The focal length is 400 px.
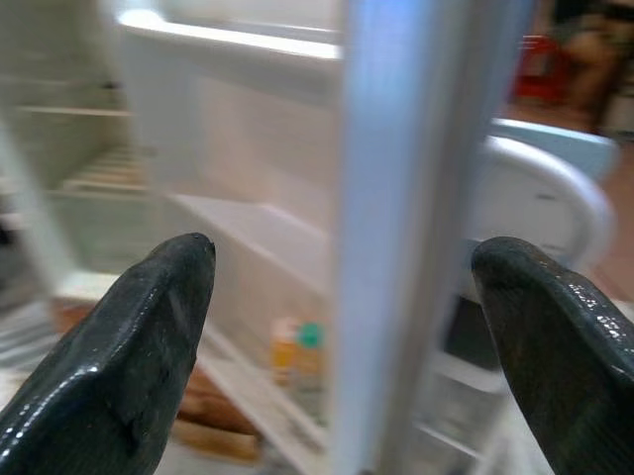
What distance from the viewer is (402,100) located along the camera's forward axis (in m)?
0.239

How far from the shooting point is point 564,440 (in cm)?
6.9

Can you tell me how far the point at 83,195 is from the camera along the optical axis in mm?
856

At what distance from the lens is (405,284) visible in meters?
0.329

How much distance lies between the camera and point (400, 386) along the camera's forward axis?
1.326ft

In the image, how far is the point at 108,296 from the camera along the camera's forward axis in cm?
6.8

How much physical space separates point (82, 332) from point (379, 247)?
25.2cm

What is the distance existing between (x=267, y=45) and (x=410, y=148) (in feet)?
0.509

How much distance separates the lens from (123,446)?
2.40 inches

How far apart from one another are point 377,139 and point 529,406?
196 mm

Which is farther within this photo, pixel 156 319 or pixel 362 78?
pixel 362 78

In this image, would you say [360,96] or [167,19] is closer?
[360,96]

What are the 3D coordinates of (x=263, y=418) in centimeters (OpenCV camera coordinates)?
(-8.1, 27.7, 59.9)

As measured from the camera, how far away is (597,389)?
60mm

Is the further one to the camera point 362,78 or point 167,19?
point 167,19

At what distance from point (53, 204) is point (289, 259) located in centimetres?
71.3

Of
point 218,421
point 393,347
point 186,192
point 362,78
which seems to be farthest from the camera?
point 218,421

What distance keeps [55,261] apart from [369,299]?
83.7 centimetres

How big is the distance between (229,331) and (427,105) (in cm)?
48.0

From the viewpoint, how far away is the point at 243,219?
469mm

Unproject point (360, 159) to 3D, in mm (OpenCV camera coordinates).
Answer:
(27, -46, 258)

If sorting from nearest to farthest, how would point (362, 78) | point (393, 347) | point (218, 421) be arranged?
1. point (362, 78)
2. point (393, 347)
3. point (218, 421)

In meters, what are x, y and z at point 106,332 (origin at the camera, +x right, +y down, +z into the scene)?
(-0.031, 0.015, 0.060)
